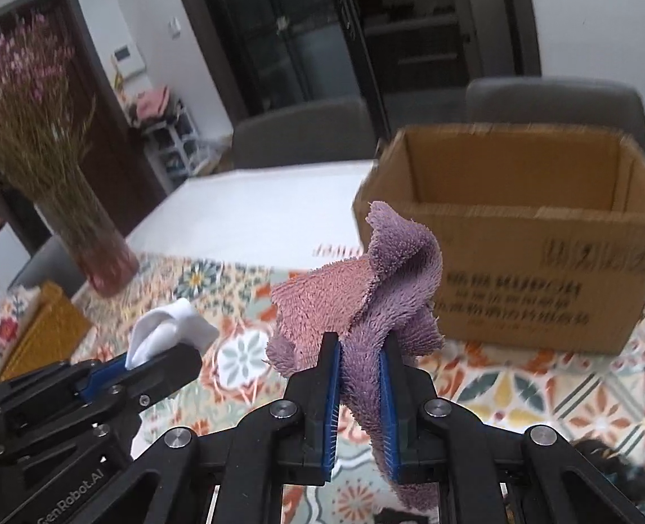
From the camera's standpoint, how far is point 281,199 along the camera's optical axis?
2.099ft

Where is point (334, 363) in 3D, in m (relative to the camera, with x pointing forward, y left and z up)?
(0.102, -0.003, -0.031)

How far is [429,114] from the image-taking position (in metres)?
2.57

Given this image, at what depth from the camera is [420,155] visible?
0.34 metres

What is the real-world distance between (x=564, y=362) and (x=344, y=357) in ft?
0.81

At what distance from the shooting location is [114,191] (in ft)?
5.78

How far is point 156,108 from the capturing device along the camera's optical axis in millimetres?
1681

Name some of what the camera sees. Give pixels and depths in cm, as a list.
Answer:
- cloth (370,291): 11.4 cm
- cardboard box (522,258): 20.2 cm

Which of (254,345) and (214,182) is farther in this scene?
(214,182)

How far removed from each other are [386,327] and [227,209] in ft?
2.09

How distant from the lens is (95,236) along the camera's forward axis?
21.93 inches

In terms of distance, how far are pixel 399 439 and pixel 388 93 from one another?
3.59 meters

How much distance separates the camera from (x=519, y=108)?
1.659 ft

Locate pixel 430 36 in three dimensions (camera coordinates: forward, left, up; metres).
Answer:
(2.557, -0.938, 2.055)

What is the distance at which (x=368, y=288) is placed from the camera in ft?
0.38

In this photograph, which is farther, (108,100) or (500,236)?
(108,100)

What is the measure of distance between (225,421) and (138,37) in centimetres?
224.9

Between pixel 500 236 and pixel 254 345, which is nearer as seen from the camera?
pixel 500 236
